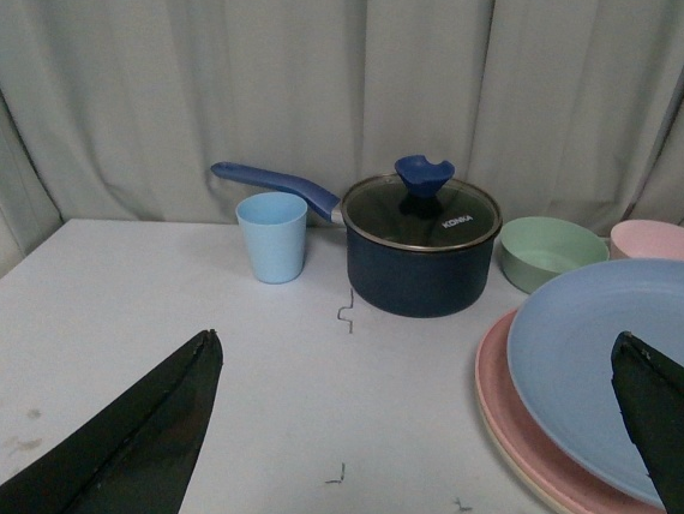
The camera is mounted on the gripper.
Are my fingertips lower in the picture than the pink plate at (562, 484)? no
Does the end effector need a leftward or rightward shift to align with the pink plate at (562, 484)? right
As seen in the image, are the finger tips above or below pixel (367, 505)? above
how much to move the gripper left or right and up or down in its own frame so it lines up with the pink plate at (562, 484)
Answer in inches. right 5.1 inches and down 9.8 inches
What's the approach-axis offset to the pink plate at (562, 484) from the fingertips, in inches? 4.8 inches
